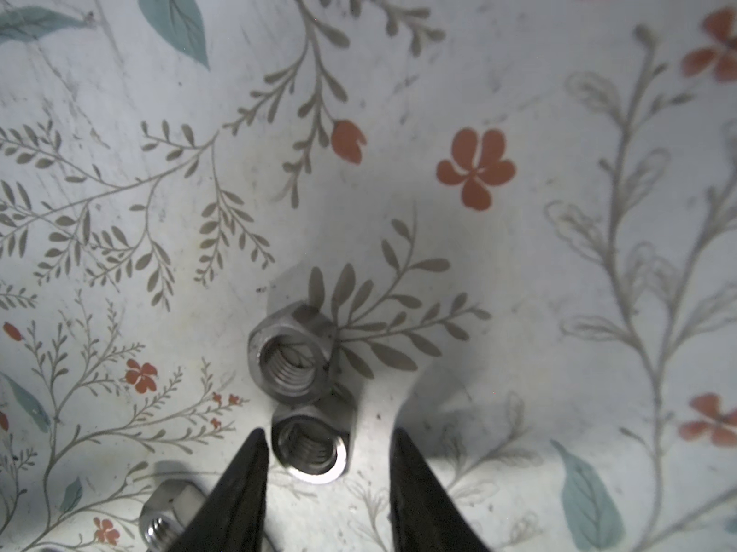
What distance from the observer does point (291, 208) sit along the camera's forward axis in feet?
0.275

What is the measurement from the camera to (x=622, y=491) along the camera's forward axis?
0.303 ft

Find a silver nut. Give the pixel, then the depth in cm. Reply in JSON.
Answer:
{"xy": [311, 449], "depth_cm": 9.6}

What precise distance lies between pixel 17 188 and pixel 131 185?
0.050 metres

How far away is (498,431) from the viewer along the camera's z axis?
3.65 inches

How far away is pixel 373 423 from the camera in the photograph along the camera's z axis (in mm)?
98

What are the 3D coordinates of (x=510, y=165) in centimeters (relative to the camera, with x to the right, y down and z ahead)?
(3.2, -2.4, 7.5)

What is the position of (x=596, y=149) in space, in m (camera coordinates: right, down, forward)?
(0.048, -0.026, 0.073)

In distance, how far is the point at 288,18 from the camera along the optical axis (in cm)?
7.2

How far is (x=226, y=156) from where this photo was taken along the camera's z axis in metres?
0.082

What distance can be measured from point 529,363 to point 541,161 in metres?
0.047

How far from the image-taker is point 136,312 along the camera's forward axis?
0.100 metres

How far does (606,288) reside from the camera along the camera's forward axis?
0.262 ft

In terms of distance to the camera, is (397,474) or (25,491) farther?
(25,491)

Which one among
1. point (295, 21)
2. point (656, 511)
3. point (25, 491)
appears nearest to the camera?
point (295, 21)

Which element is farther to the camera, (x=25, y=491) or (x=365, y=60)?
(x=25, y=491)

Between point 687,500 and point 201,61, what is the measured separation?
164mm

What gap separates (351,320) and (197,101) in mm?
72
